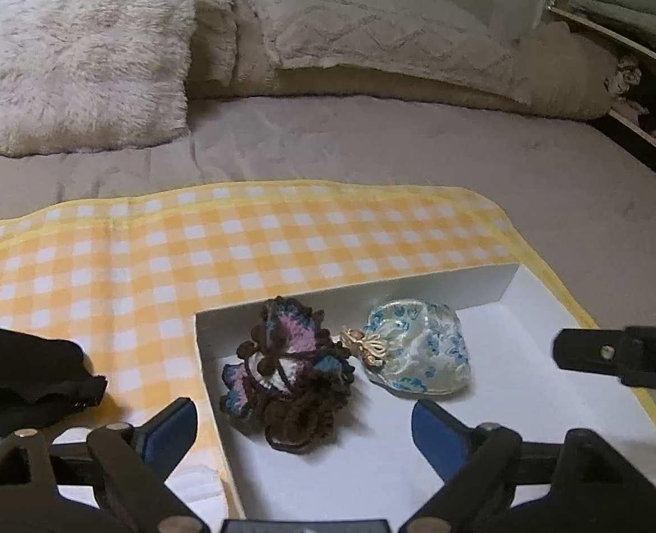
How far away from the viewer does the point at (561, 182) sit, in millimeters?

About 725 millimeters.

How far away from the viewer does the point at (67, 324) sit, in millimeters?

About 301 millimeters.

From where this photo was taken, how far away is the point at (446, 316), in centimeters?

About 31.4 centimeters.

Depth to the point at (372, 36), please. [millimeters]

About 779 millimeters.

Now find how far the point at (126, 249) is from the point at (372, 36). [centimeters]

About 67.5 centimeters.

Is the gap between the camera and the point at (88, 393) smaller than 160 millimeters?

No.

